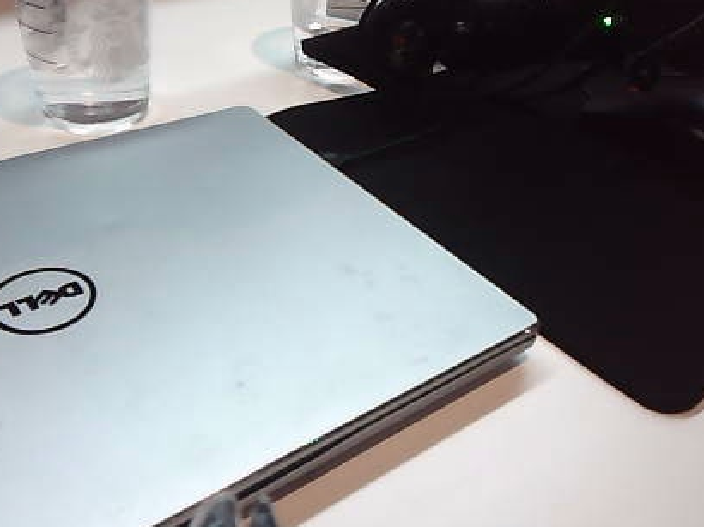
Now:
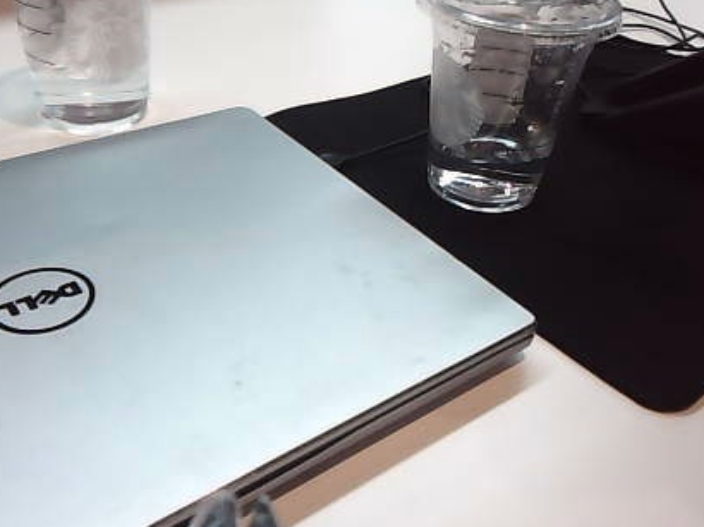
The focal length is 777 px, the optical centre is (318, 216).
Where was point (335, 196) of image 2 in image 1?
[337, 196]
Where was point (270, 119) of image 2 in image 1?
[271, 119]
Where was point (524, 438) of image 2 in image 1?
[526, 439]
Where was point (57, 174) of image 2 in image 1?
[58, 173]
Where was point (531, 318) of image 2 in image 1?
[534, 318]
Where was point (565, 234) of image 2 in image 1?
[567, 234]
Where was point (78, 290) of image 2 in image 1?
[79, 291]
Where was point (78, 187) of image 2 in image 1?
[79, 187]
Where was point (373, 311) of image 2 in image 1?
[375, 312]
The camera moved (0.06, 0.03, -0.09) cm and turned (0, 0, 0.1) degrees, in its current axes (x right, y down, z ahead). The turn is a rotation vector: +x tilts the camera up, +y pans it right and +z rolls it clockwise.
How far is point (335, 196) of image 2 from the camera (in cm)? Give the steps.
Match in image 1: (337, 196)
Lens distortion: small
With the camera's turn undone = (337, 196) rotated by (0, 0, -0.1) degrees = (337, 196)
Parallax in x = 337 - 335 = 2 px, too small to triangulate
Estimated depth ≈ 38.6 cm
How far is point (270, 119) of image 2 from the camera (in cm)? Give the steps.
Match in image 1: (271, 119)
Lens distortion: small
With the camera's turn undone = (271, 119) rotated by (0, 0, -0.1) degrees = (271, 119)
Parallax in x = 271 - 270 = 1 px, too small to triangulate
Estimated depth ≈ 48.9 cm
